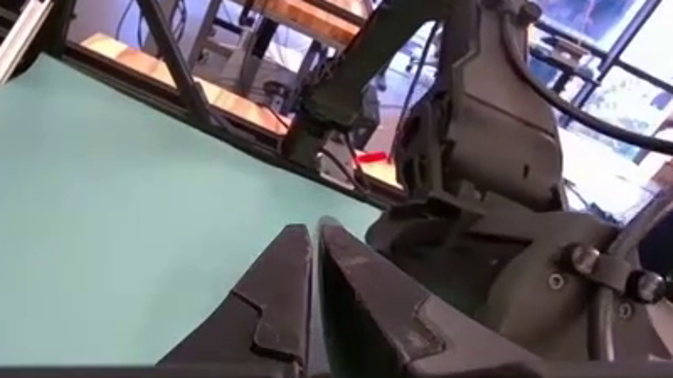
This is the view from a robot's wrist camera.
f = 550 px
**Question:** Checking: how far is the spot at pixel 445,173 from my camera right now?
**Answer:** about 256 mm

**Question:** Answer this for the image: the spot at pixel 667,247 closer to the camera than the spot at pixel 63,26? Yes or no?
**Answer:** no

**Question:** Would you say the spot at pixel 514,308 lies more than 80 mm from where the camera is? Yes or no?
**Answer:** yes

